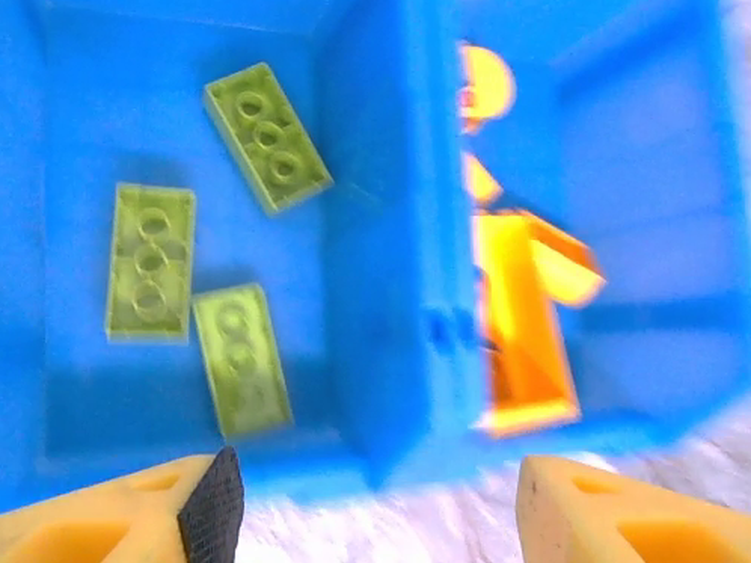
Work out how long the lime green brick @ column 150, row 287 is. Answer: Roughly 64 mm.
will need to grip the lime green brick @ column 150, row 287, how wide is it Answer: Something like 32 mm.
